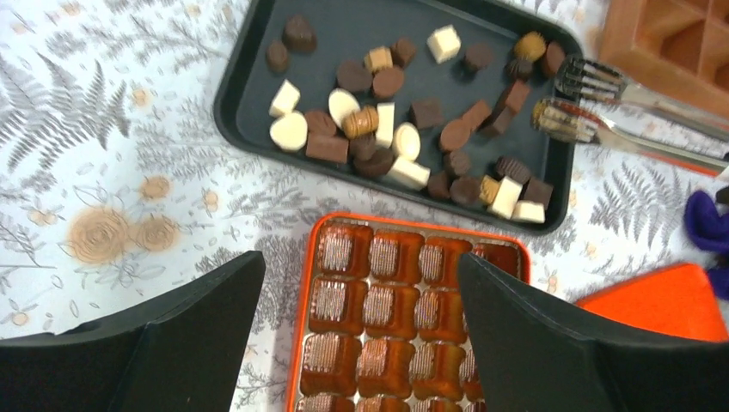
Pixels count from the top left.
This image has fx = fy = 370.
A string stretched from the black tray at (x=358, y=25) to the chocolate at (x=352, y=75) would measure 7 centimetres.
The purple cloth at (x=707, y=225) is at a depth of 41 centimetres.
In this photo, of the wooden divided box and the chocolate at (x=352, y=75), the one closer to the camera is the chocolate.
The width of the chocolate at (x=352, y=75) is 3 centimetres.
